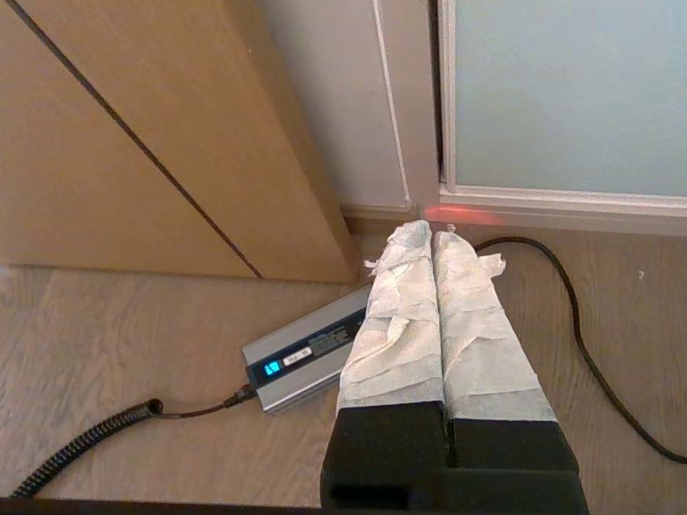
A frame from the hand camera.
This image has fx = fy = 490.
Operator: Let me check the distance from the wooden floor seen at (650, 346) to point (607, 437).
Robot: It comes to 15.3 centimetres.
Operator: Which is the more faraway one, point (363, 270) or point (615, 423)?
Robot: It's point (363, 270).
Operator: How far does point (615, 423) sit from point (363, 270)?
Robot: ~43.9 centimetres
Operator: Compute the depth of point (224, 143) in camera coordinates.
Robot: I'd say 49.6 centimetres.
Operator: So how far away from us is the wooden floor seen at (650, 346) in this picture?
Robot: Maybe 69.7 centimetres.
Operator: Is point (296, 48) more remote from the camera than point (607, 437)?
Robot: no
